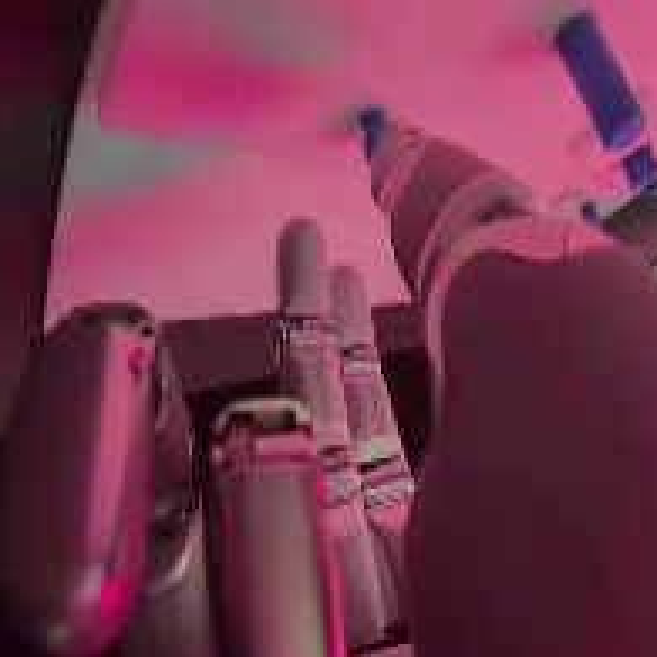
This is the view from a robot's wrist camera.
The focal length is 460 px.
Operator: If I'm looking through this camera, how far away is pixel (x=358, y=220), in m? Just the number.
Robot: 0.216
Operator: Pixel (x=166, y=230) is how far from pixel (x=493, y=96), in m? Just the number.
Robot: 0.133
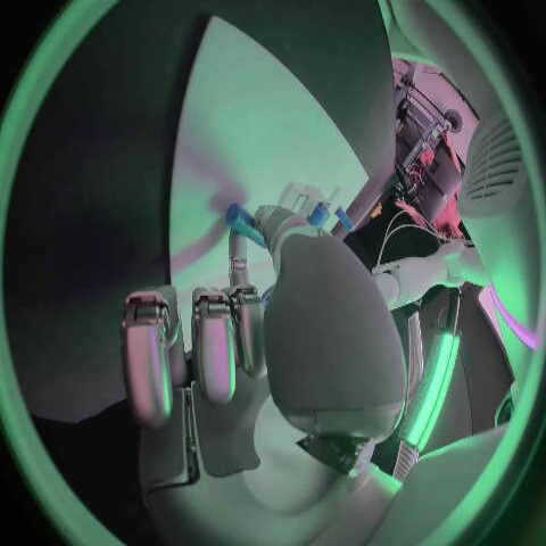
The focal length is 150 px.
Operator: If I'm looking through this camera, how far away is pixel (x=386, y=290), in m? Just the number.
Robot: 0.345
Operator: Pixel (x=217, y=143) is how far from pixel (x=247, y=213), in m? Just the number.
Robot: 0.057
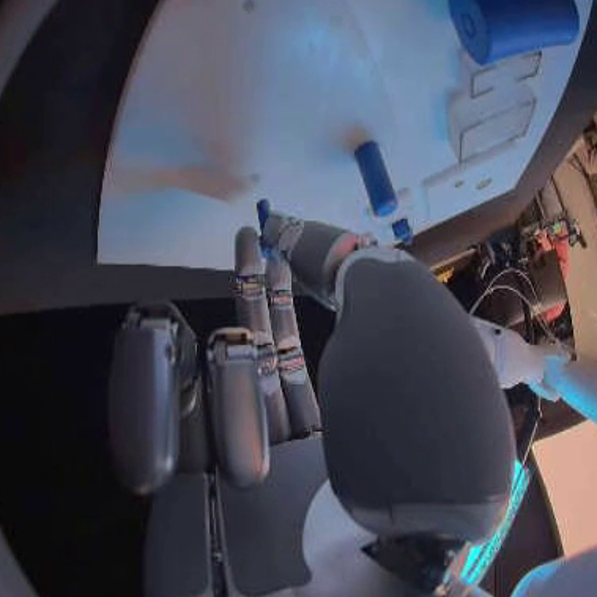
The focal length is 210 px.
Operator: If I'm looking through this camera, how far away is pixel (x=394, y=158), in m? Just the number.
Robot: 0.146
Operator: Pixel (x=501, y=181) is how far from pixel (x=211, y=260), in m? Just the number.
Robot: 0.385
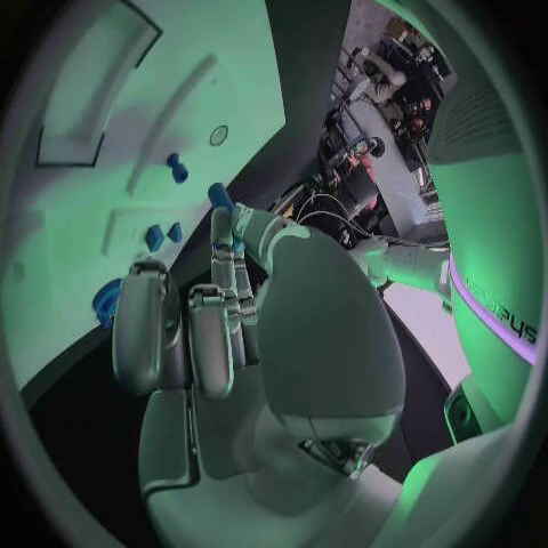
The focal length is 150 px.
Operator: If I'm looking through this camera, how far away is pixel (x=176, y=150), in m? Just the number.
Robot: 0.102
Operator: Pixel (x=233, y=190) is how far from pixel (x=314, y=166), in m? Just the number.
Robot: 0.445
